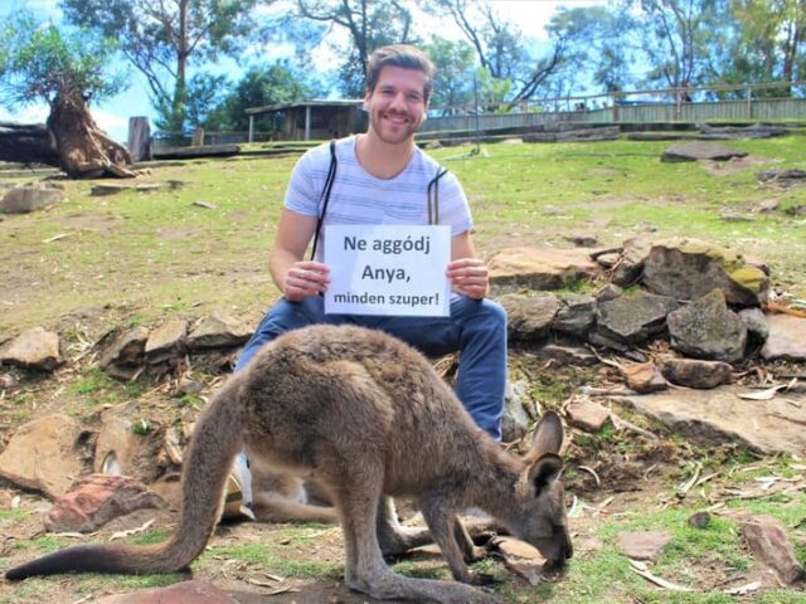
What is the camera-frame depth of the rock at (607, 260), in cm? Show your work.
Edges: (596, 260), (620, 258)
Actual size across the line of sight ≈ 17.3 cm
Size in the image = sqrt((620 - 596)^2 + (260 - 258)^2) = 24 px
Focal length ≈ 880 px
Distance = focal length * actual size / size in the image = 880 * 17.3 / 24 = 634.3 cm
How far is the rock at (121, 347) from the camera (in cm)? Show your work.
Edges: (98, 364), (148, 329)
Actual size across the line of sight ≈ 41.8 cm
Size in the image = sqrt((148 - 98)^2 + (364 - 329)^2) = 61 px
Distance = focal length * actual size / size in the image = 880 * 41.8 / 61 = 603.0 cm
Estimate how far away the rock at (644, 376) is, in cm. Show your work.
Edges: (624, 380), (667, 380)
Actual size across the line of sight ≈ 25.8 cm
Size in the image = 667 - 624 = 43 px
Distance = focal length * actual size / size in the image = 880 * 25.8 / 43 = 528.0 cm
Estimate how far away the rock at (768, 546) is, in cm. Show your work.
Edges: (752, 517), (794, 584)
Actual size across the line of sight ≈ 29.8 cm
Size in the image = sqrt((794 - 752)^2 + (584 - 517)^2) = 79 px
Distance = focal length * actual size / size in the image = 880 * 29.8 / 79 = 331.9 cm
